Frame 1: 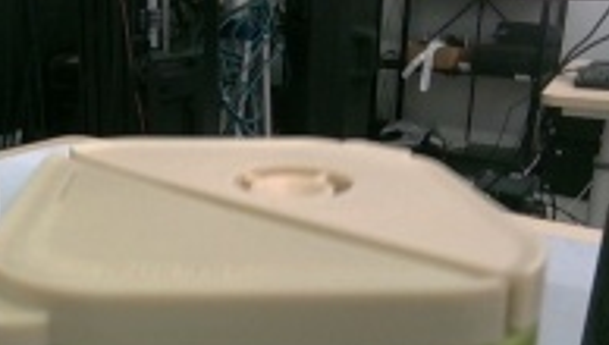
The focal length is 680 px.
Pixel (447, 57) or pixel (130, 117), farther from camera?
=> pixel (447, 57)
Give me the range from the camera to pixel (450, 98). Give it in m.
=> 3.37 m
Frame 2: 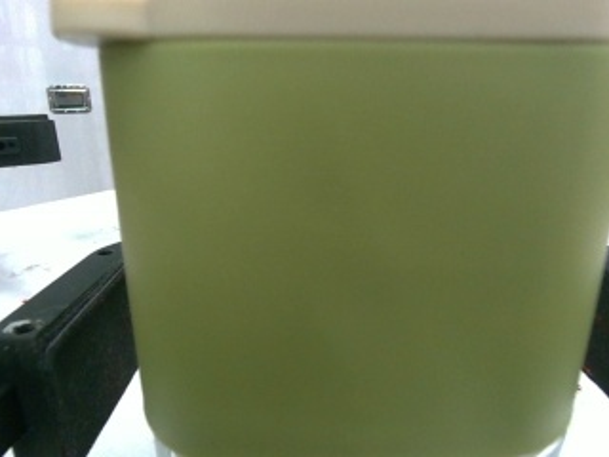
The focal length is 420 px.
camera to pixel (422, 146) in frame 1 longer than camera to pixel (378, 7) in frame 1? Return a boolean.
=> true
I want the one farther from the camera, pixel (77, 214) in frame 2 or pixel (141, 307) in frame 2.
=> pixel (77, 214) in frame 2
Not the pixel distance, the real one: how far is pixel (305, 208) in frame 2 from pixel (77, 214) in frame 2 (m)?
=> 0.44 m
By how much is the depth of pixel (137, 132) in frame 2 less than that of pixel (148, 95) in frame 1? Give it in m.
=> 1.90 m
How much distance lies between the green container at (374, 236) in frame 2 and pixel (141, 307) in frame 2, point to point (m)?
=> 0.03 m
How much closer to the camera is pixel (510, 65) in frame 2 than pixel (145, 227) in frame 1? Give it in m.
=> 0.04 m
